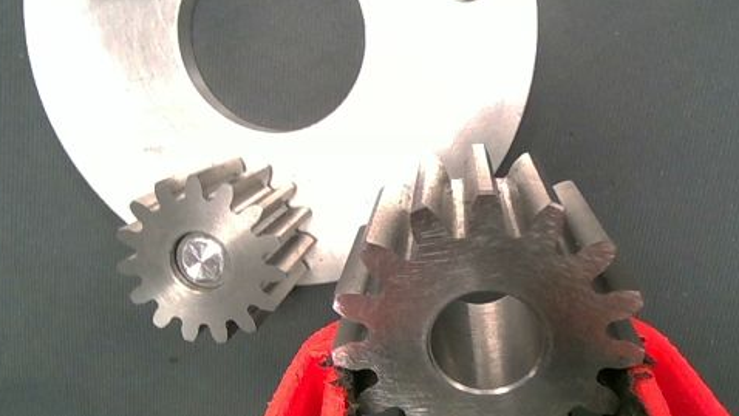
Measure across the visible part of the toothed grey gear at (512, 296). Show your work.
Real span: about 3.9 cm
Edge pixels: (362, 391), (607, 237)
Span in pixels = sqrt((607 - 362)^2 + (391 - 237)^2) = 289 px
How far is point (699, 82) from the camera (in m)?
0.153
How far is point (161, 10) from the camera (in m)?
0.152
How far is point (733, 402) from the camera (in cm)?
17.2
